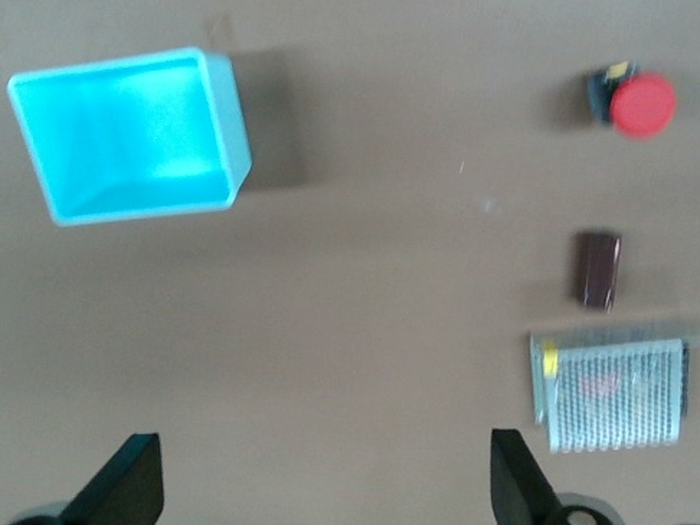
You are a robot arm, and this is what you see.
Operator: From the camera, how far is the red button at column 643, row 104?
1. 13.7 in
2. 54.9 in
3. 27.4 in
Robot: 1
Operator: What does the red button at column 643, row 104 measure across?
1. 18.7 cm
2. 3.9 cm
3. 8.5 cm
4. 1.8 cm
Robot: 2
